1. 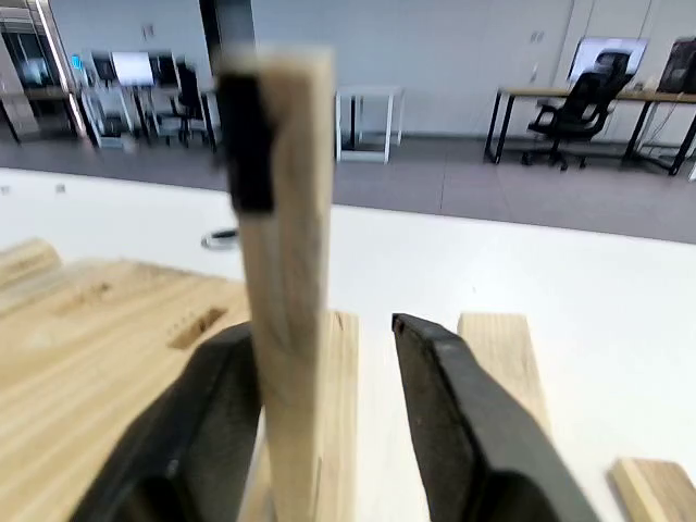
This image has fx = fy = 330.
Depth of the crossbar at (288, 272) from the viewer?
5.9 centimeters
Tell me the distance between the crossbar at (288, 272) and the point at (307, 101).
2.7 centimeters
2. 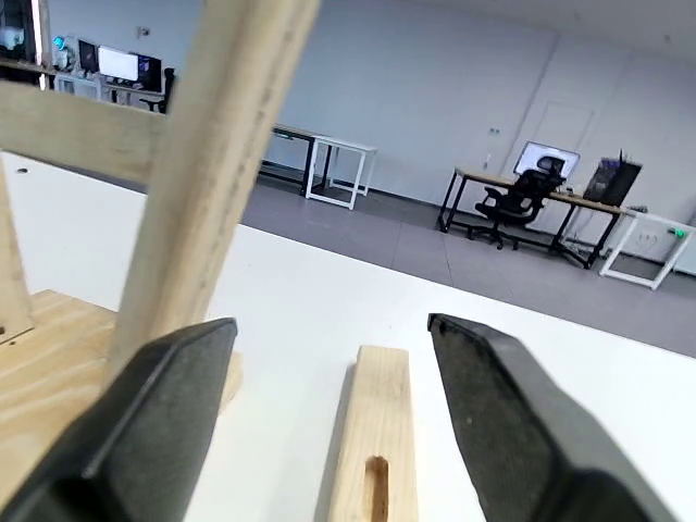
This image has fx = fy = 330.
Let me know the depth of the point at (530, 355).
6.8 centimeters
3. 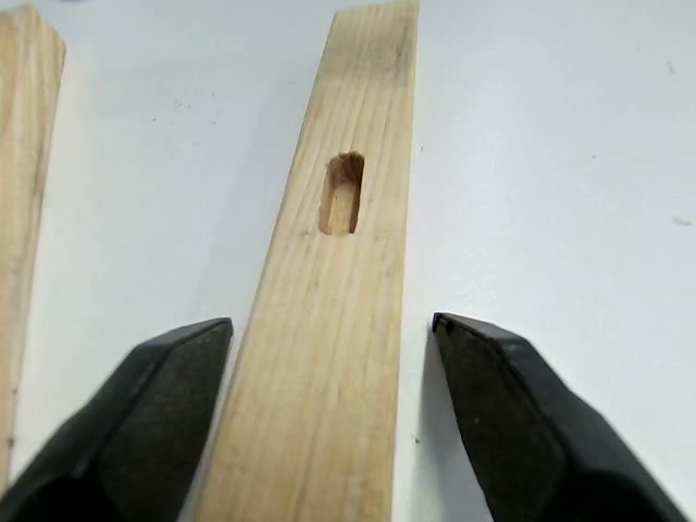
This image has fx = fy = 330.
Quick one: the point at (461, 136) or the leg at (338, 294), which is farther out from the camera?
the point at (461, 136)
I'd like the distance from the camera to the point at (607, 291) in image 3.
10.2 centimeters
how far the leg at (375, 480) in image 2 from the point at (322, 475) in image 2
3.8 centimeters
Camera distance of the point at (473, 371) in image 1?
6.6 centimeters
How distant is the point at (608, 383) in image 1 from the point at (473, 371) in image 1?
20.4 centimeters
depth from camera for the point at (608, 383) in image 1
20.7 centimeters
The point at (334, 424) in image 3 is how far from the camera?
7.0 centimeters
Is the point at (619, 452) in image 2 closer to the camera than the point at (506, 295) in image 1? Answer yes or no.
yes
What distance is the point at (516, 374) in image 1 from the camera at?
17.8 centimeters
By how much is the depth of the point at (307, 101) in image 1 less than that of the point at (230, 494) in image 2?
11.7 centimeters
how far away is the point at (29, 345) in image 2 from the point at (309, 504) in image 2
19.4 centimeters
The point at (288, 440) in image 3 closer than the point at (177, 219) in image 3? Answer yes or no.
yes
